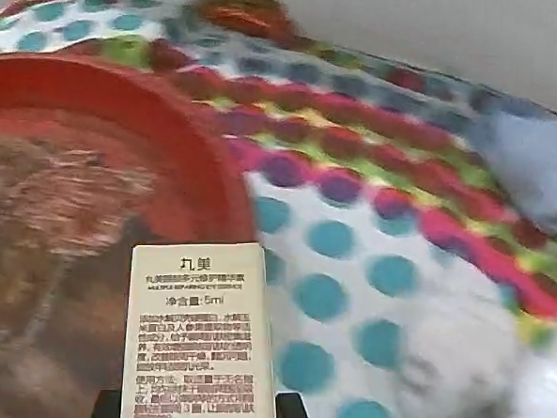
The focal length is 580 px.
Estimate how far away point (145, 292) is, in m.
0.119
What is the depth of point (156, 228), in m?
0.286
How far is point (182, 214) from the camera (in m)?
0.289
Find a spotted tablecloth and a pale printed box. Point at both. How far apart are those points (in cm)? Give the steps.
Spotted tablecloth: at (332, 245), depth ≈ 27.4 cm
Pale printed box: at (197, 377), depth ≈ 10.7 cm
Offset in the image plane ≈ 7.1 cm
Depth offset = 27.4 - 10.7 = 16.7 cm
Straight-line distance = √(offset in the image plane² + depth offset²) = √(7.1² + 16.7²) = 18.1 cm
